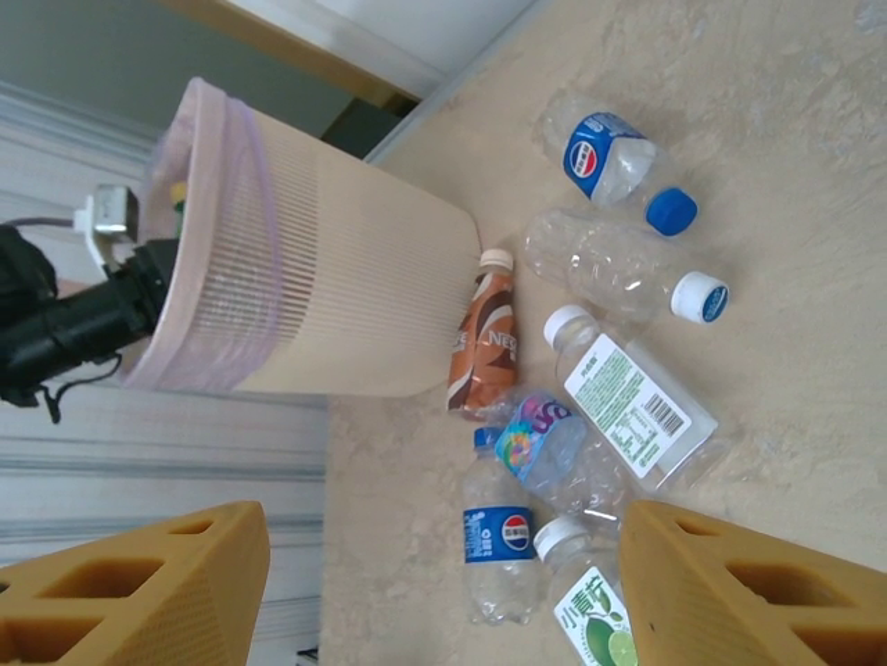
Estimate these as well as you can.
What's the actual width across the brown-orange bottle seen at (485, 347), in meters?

Around 0.054 m, I'd say.

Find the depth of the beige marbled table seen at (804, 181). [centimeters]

It's 34.1 cm away.

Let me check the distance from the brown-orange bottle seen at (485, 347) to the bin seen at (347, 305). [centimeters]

It's about 12.7 cm.

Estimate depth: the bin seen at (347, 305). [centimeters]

46.1 cm or so.

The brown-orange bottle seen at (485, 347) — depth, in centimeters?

Looks like 48.8 cm.

